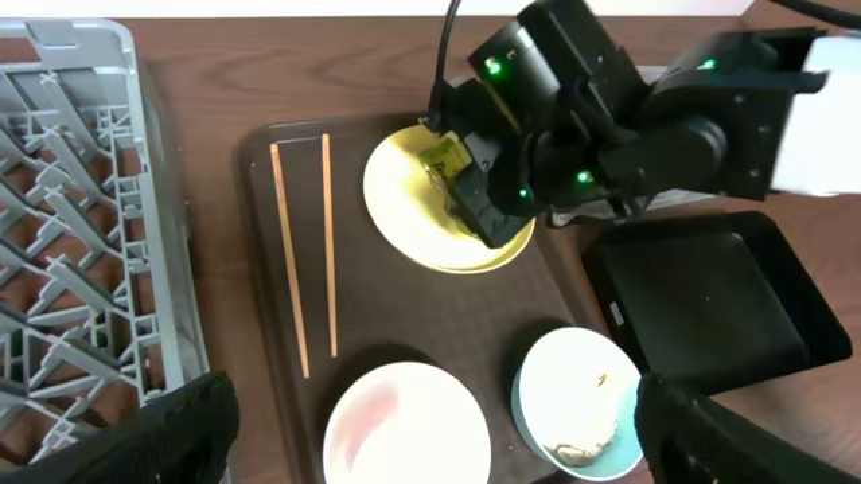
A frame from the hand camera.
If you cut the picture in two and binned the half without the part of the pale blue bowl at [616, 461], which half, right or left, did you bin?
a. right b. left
b
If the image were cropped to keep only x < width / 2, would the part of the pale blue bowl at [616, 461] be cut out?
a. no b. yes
b
